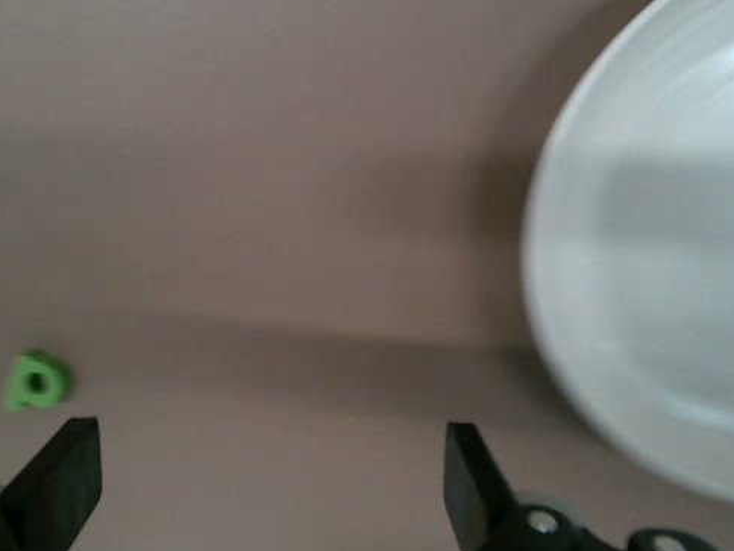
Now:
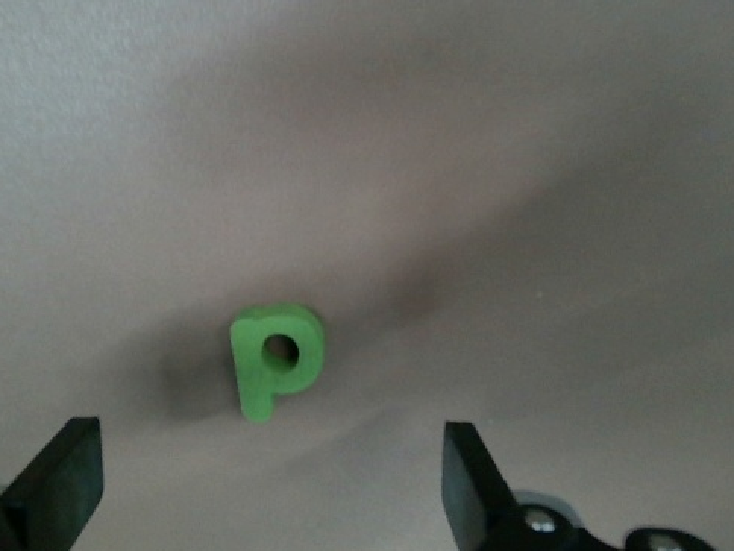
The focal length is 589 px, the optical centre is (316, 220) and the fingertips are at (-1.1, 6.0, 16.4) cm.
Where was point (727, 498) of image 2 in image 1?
out of view
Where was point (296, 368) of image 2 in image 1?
[41, 394]
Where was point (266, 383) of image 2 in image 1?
[20, 396]
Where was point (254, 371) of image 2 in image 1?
[15, 387]
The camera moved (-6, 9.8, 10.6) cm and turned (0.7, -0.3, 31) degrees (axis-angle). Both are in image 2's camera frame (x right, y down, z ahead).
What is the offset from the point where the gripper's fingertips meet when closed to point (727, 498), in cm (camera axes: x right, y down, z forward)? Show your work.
In image 1: out of view, so can't triangulate
Depth by eye ≈ 17.9 cm
Right of the camera ≈ 12.7 cm
Down from the camera ≈ 8.5 cm
From the fingertips = (right, down, depth) - fingertips = (12.7, 8.5, 17.9) - (-1.1, 6.0, 16.4) = (13.8, 2.5, 1.5) cm
Between the fingers? no
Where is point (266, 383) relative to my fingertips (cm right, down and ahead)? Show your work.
In image 1: (20, 396)
Lens distortion: small
With the camera's turn undone = (20, 396) rotated by (-0.7, 0.3, -31) degrees = (157, 530)
Parallax in y = 530 - 383 = 147 px
Pixels from centre = 530 - 220 = 310 px
Depth = (focal length × move down - pixels from centre × move ahead) / parallax = (589 × 9.8 - 310 × 10.6) / 147 = (5772.2 - 3286) / 147 = 2486.2 / 147 = 16.9 cm
Right of the camera = (x - centre x) × depth / focal length = (266 - 316) × 16.9 / 589 = -1.4 cm
Down from the camera = (y - centre y) × depth / focal length = (383 - 220) × 16.9 / 589 = 4.7 cm
From the fingertips = (right, down, depth) - fingertips = (-1.4, 4.7, 16.9) - (-1.1, 6.0, 16.4) = (-0.3, -1.3, 0.5) cm
Between the fingers? maybe
